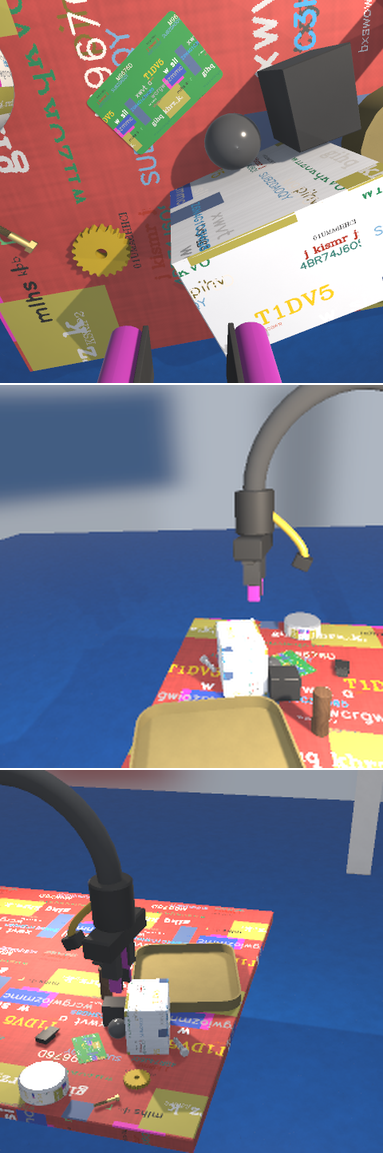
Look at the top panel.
what's the real distance the point at (120,183) to the point at (114,293)
[centimetres]
11.1
So how far away from us is the ball seen at (232,141) in this picture? [centimetres]
17.8
Given the bolt seen at (9,235) and the box seen at (290,240), return the one farther from the camera.
bolt
